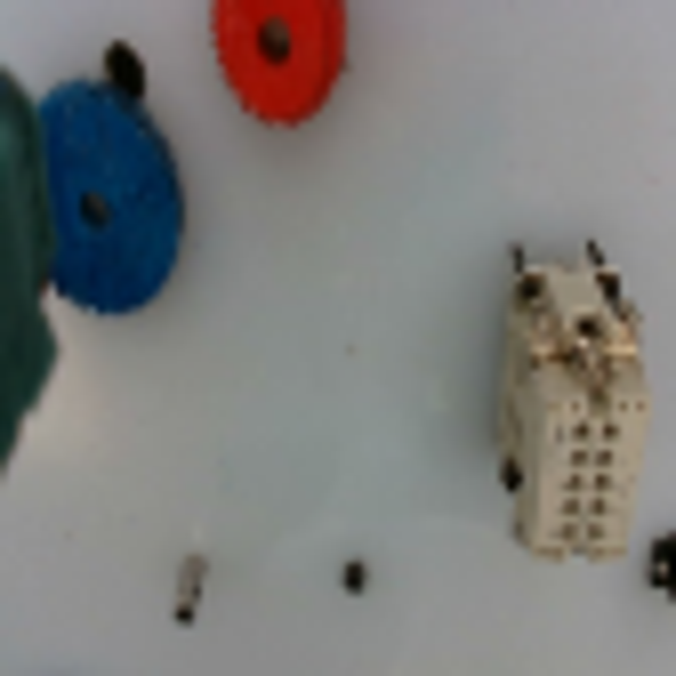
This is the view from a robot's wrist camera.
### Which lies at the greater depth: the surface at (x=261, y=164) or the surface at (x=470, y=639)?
The surface at (x=470, y=639)

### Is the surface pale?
Yes, the surface is a pale grey-white.

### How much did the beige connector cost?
I can't tell its price from the photo.

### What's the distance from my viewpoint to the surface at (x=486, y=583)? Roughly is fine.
Around 13 inches

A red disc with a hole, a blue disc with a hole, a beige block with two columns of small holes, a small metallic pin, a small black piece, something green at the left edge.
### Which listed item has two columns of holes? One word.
Block

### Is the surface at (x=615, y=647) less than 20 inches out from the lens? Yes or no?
Yes

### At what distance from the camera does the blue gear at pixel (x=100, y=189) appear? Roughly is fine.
Around 10 inches

